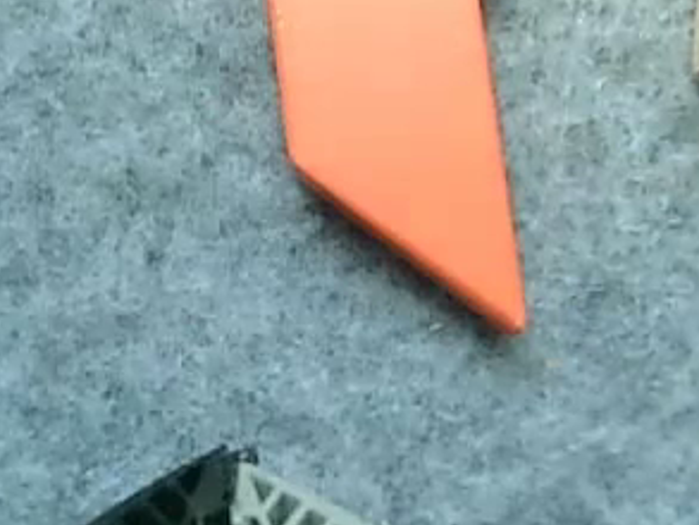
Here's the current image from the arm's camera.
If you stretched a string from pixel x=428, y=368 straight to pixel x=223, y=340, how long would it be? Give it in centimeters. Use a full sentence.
Taking depth into account, pixel x=428, y=368 and pixel x=223, y=340 are 2.6 cm apart.

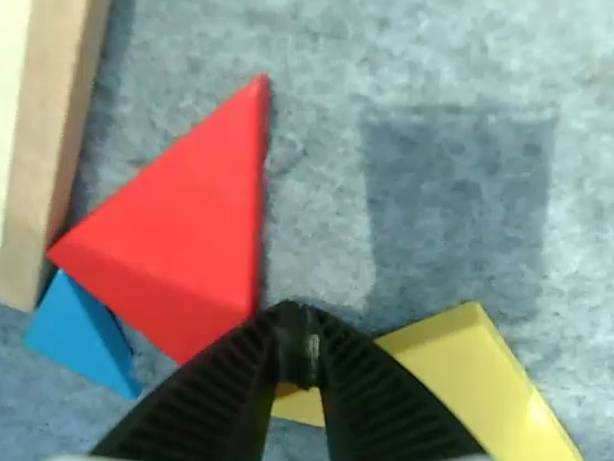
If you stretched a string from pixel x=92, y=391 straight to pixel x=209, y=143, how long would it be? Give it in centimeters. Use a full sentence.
Taking depth into account, pixel x=92, y=391 and pixel x=209, y=143 are 10.3 cm apart.

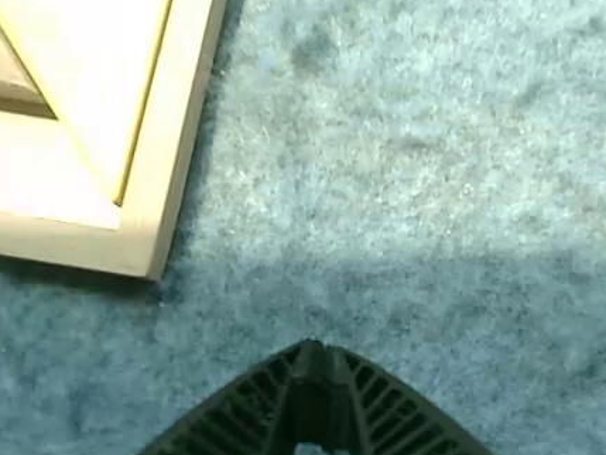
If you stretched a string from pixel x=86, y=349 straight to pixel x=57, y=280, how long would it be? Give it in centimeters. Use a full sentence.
Taking depth into account, pixel x=86, y=349 and pixel x=57, y=280 are 1.8 cm apart.

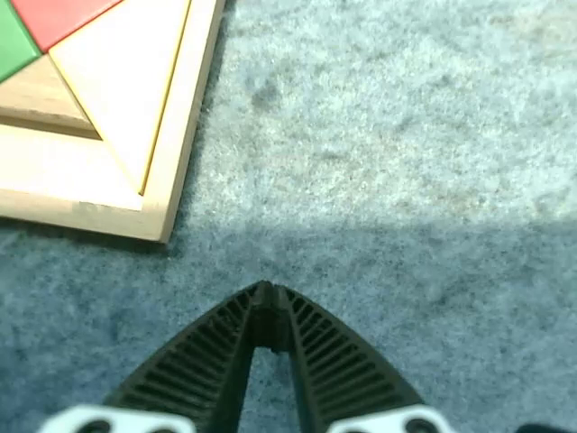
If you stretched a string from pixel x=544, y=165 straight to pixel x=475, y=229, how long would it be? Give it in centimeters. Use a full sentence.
Taking depth into account, pixel x=544, y=165 and pixel x=475, y=229 are 3.4 cm apart.

